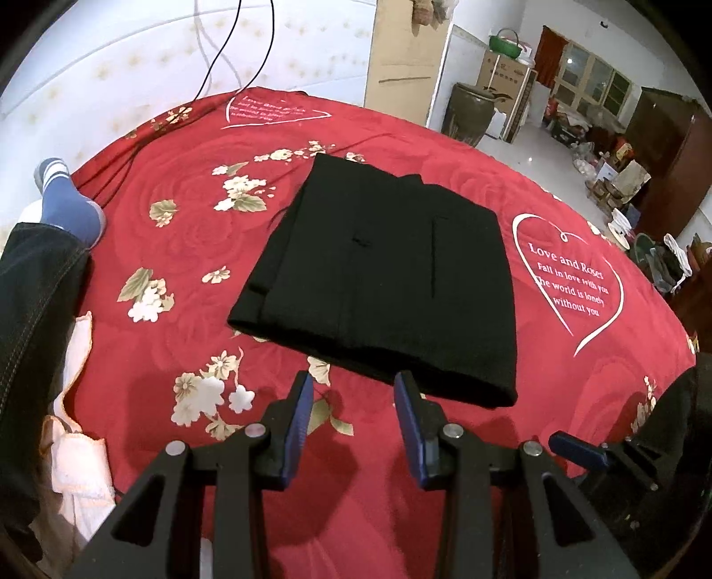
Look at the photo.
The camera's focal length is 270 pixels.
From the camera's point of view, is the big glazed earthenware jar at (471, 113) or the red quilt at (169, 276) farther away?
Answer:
the big glazed earthenware jar
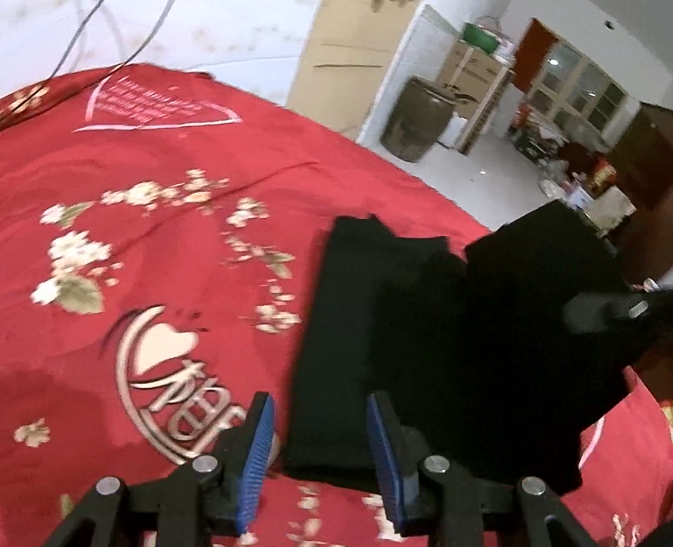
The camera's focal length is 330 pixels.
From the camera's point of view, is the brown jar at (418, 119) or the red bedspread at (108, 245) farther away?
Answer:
the brown jar
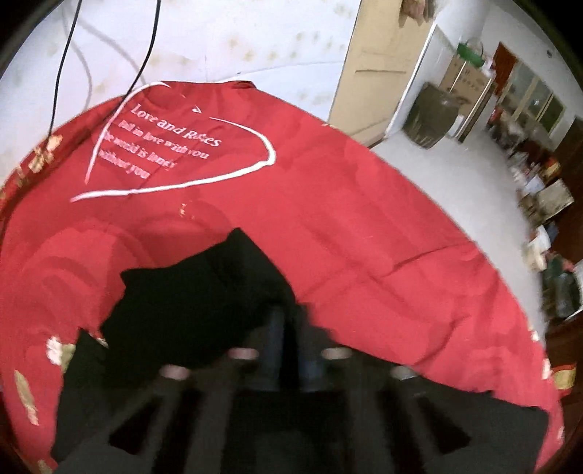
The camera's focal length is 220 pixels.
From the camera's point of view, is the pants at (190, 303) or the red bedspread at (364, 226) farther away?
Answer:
the red bedspread
